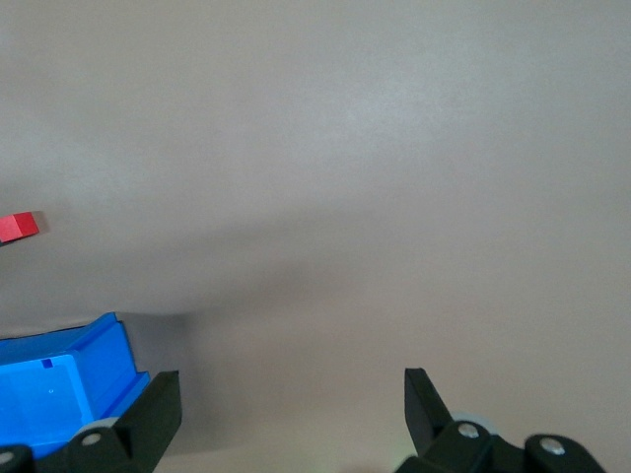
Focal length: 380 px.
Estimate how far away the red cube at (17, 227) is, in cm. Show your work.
Actual span ≈ 3.7 cm
Edges: (13, 214), (20, 237)
Span in the image = sqrt((20 - 13)^2 + (237 - 214)^2) = 24 px
Depth = focal length * actual span / span in the image = 380 * 3.7 / 24 = 58.6 cm
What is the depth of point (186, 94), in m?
0.556
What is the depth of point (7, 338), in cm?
65.0
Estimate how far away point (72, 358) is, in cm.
49.2
